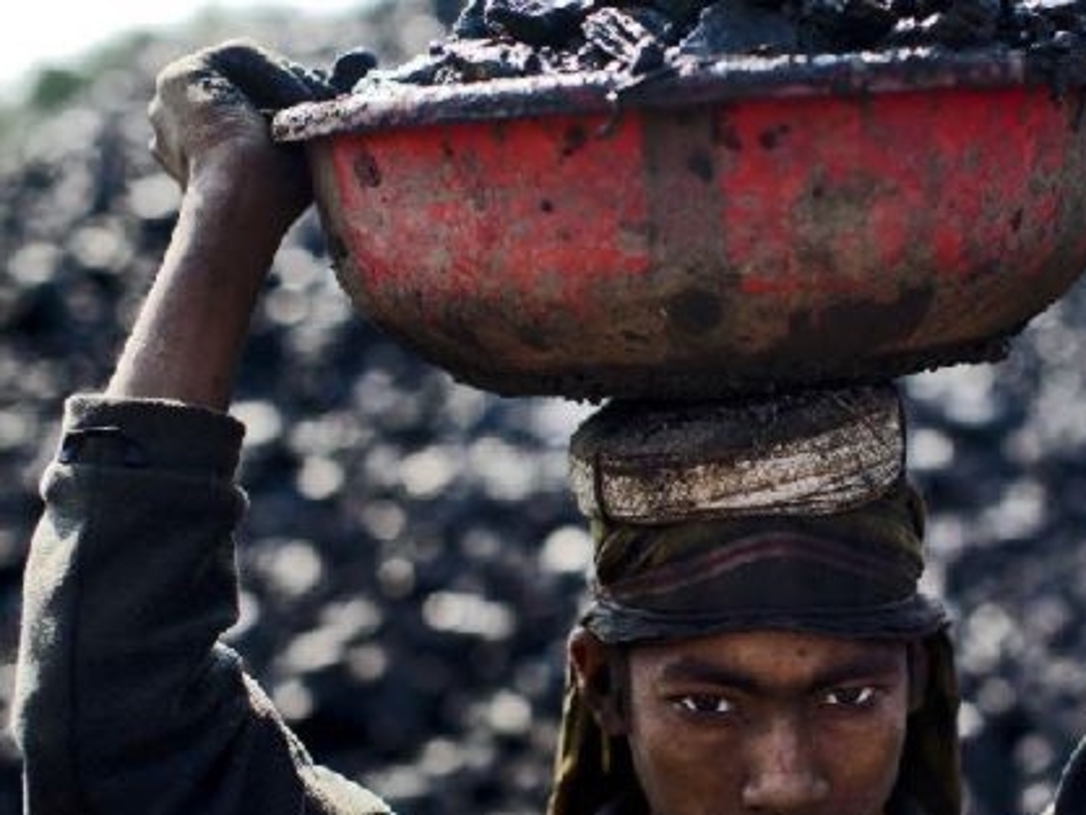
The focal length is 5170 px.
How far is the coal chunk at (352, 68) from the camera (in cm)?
223.6
